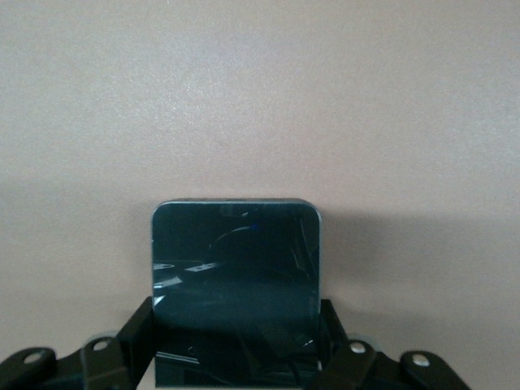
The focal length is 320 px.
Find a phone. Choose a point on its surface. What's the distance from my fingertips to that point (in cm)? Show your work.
Where the fingertips would meet: at (241, 310), depth ≈ 16.4 cm
Phone: at (236, 262), depth ≈ 13.4 cm
Forward = object depth - fingertip depth = 13.4 - 16.4 = -3.0 cm
Right of the fingertips ≈ 0.0 cm
Down from the fingertips ≈ -3.2 cm
Distance = sqrt(forward^2 + right^2 + down^2) = sqrt((-3.0)^2 + 0.0^2 + (-3.2)^2) = 4.4 cm
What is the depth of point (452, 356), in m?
0.160
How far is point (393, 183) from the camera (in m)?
0.153
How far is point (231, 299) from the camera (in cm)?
13.4
